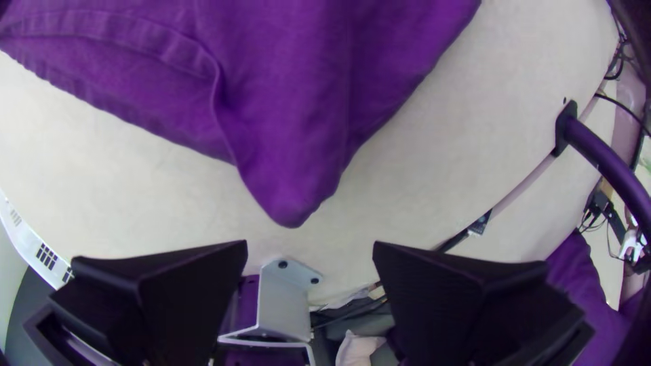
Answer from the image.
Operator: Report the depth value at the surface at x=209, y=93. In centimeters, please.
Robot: It's roughly 9.8 centimeters from the lens.
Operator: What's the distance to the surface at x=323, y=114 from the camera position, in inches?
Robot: Roughly 3.7 inches.
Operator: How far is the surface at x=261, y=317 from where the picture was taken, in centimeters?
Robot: The surface at x=261, y=317 sits about 15.3 centimeters away.
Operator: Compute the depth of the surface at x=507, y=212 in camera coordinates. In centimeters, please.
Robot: About 17.6 centimeters.
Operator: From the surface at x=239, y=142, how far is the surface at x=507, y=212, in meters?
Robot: Estimated: 0.253 meters.
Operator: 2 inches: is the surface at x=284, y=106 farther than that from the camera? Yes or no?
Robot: yes
